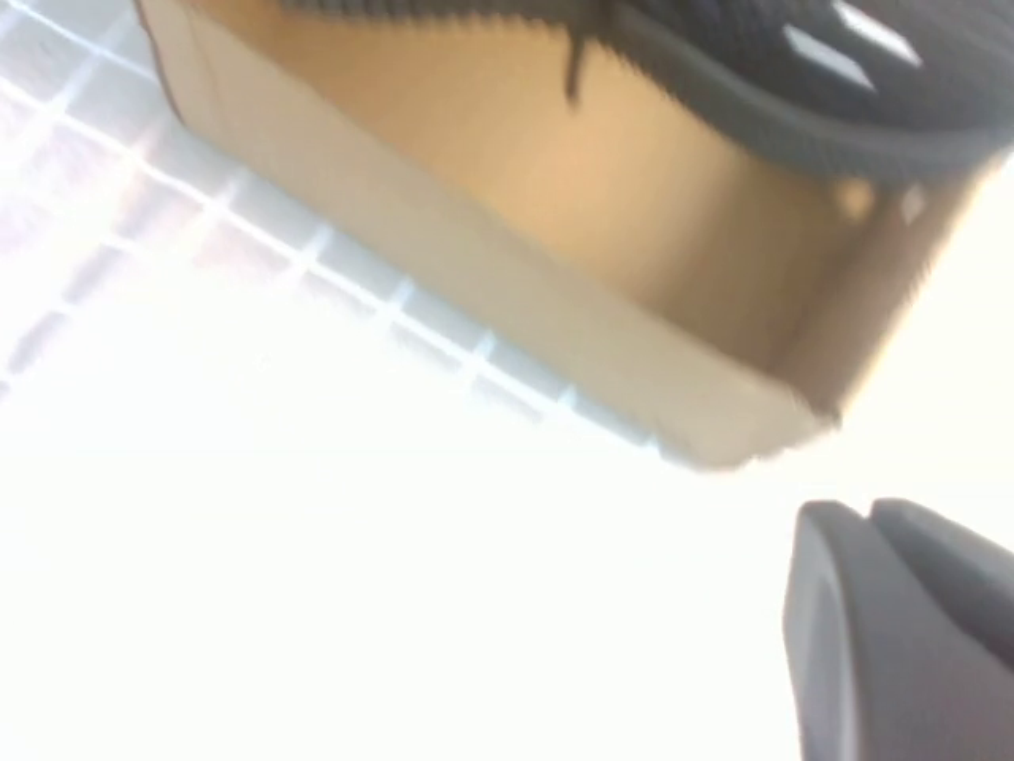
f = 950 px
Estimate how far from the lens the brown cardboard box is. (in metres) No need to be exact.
0.48
